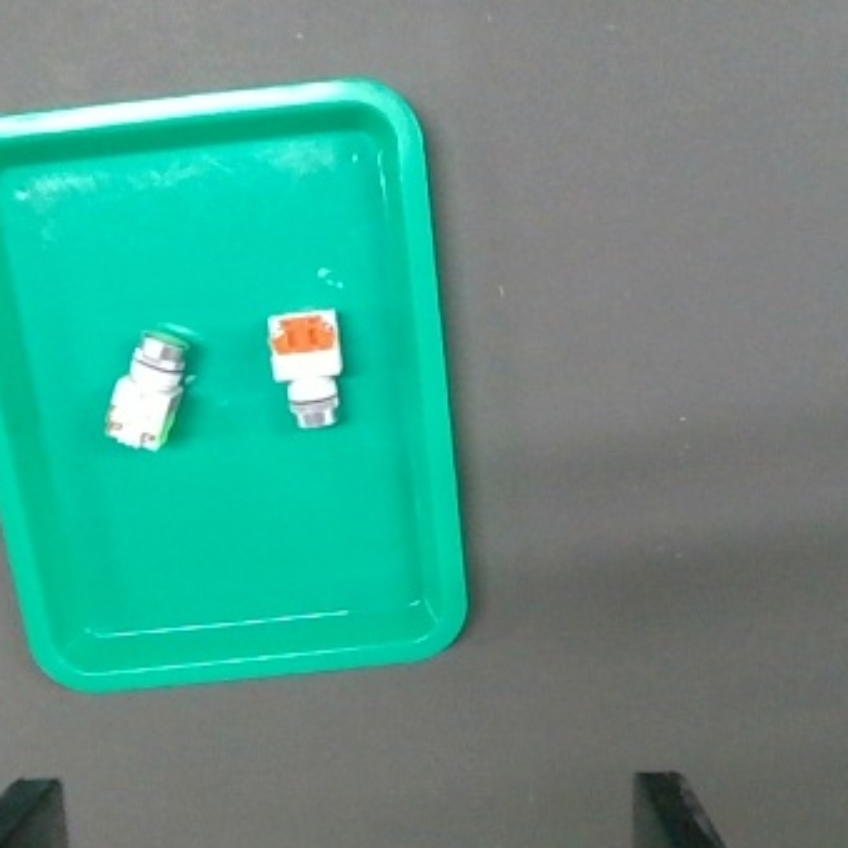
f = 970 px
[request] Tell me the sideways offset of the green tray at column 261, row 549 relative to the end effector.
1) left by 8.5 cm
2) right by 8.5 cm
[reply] 1
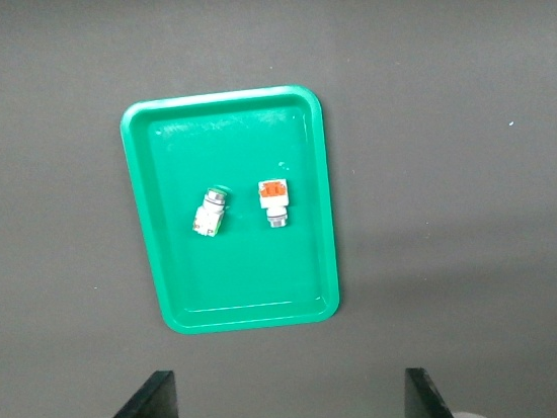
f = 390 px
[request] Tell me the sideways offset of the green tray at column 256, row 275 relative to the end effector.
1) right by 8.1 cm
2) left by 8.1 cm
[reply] 2
